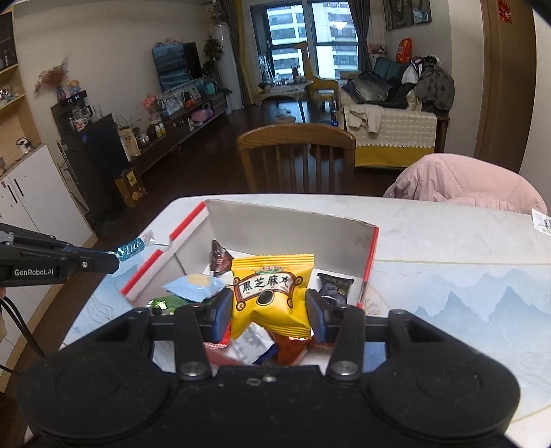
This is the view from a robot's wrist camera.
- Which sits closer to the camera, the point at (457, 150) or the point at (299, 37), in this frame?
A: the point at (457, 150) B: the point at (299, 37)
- A
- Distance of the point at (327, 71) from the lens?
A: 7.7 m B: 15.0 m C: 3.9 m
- C
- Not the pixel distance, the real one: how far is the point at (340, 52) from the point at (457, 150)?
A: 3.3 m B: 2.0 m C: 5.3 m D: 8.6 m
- A
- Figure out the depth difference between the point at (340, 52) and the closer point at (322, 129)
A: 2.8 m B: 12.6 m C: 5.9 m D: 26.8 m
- A
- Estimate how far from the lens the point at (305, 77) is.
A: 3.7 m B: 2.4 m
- A
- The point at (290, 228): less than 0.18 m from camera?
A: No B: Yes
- A
